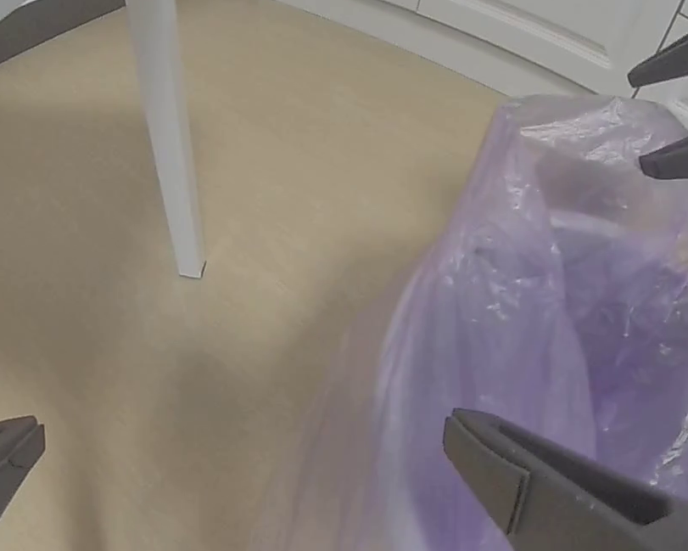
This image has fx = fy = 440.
Q1. When you look at this picture and think about how far things are from the camera, which would you say is nearer, the spot at pixel column 25, row 276 or the spot at pixel column 471, row 125?
[1] the spot at pixel column 471, row 125 [2] the spot at pixel column 25, row 276
A1. 2

Q2. From the camera, how far is the spot at pixel column 170, row 131?
[1] 11.6 in [2] 5.7 in
A2. 1

Q3. What is the distance between the camera and the spot at pixel column 11, row 311?
[1] 37.8 in [2] 23.8 in [3] 60.1 in [4] 15.0 in
A3. 4

Q4. Which sits further from the lens, the spot at pixel column 85, row 452 or the spot at pixel column 114, row 225?
[1] the spot at pixel column 85, row 452 [2] the spot at pixel column 114, row 225
A4. 2

Q5. Is it more than 9 in from the camera to the spot at pixel column 92, row 203?
[1] No [2] Yes
A5. 2

Q6. Let me check the distance from the spot at pixel column 92, row 203 to the spot at pixel column 25, row 276.
[1] 5.0 in [2] 2.3 in [3] 1.1 in [4] 0.5 in
A6. 1

